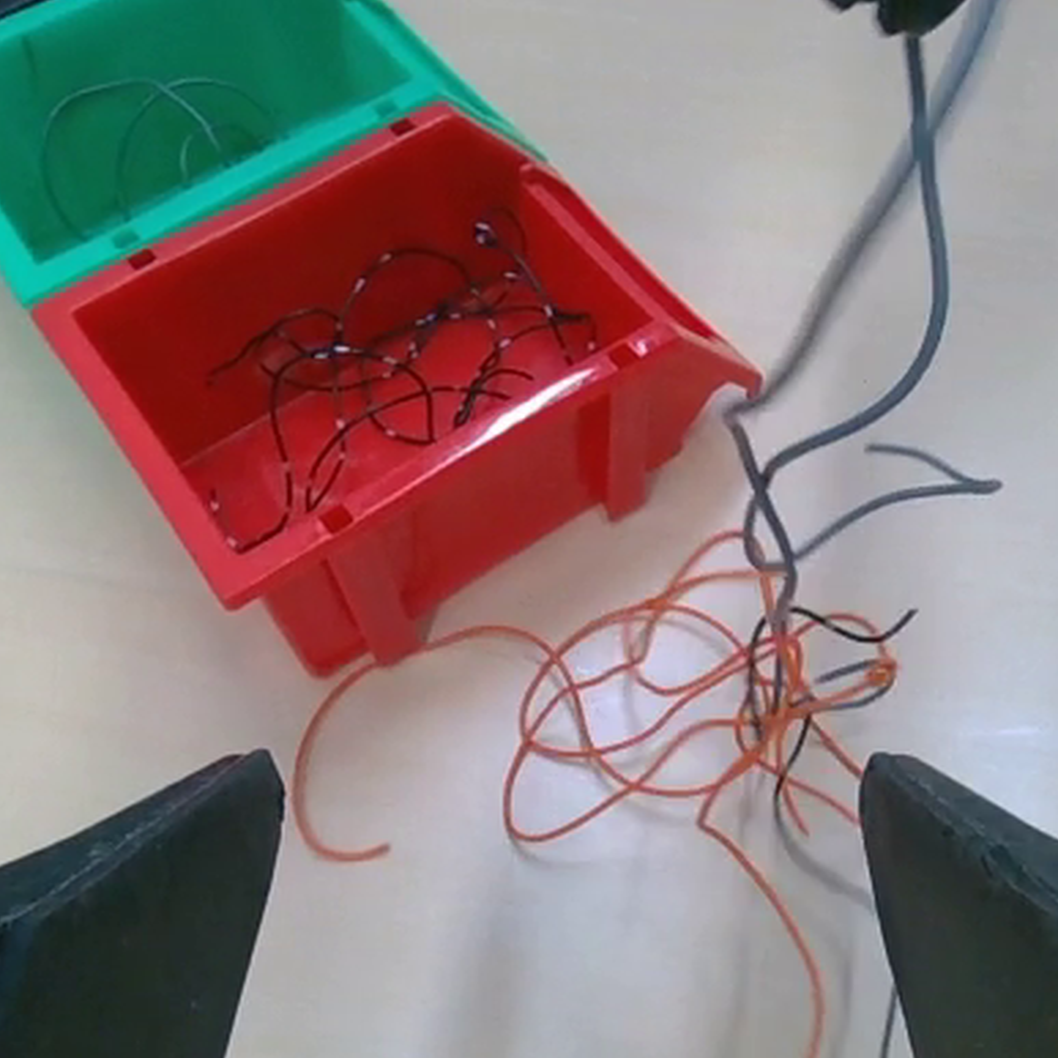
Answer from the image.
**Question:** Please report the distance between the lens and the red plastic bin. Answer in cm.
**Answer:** 27.8 cm

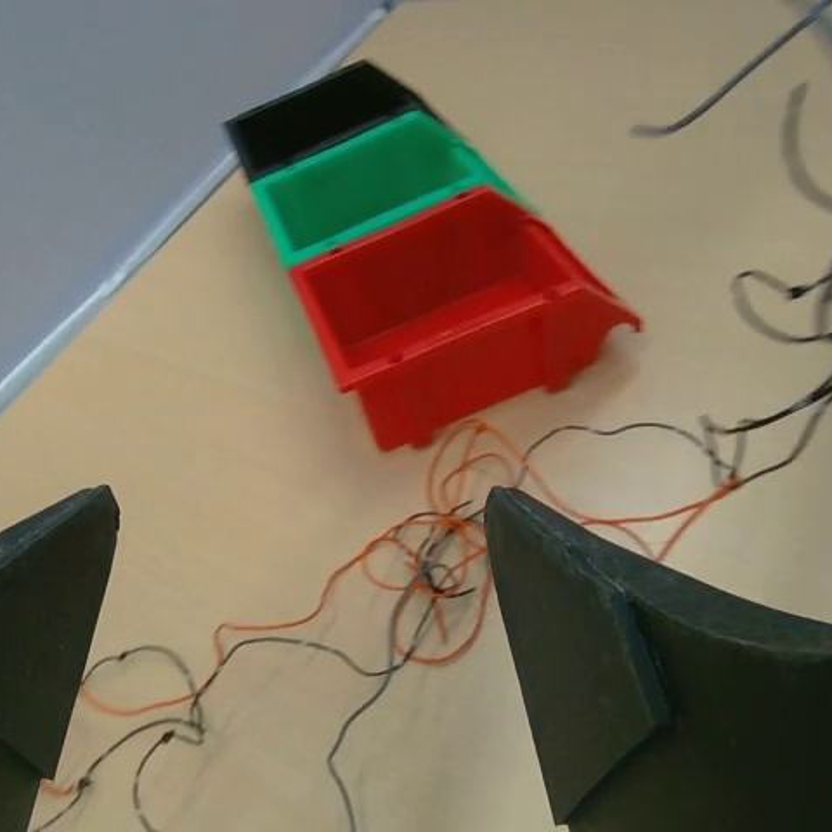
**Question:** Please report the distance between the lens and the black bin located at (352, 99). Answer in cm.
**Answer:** 60.9 cm

